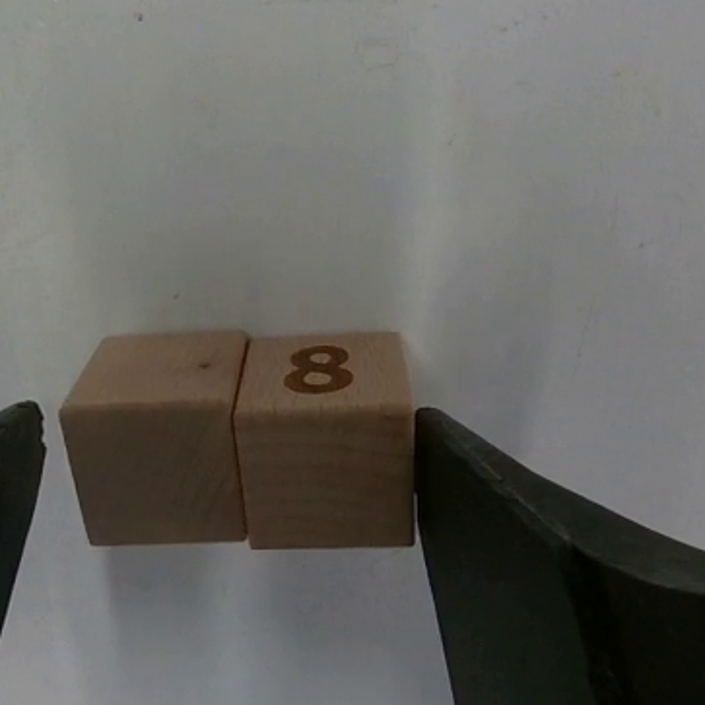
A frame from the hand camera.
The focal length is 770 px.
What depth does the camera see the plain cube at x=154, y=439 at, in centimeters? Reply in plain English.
The plain cube at x=154, y=439 is at a depth of 13.1 centimeters.
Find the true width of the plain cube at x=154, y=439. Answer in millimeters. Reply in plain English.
Width-wise, the plain cube at x=154, y=439 comes in at 30 millimeters.
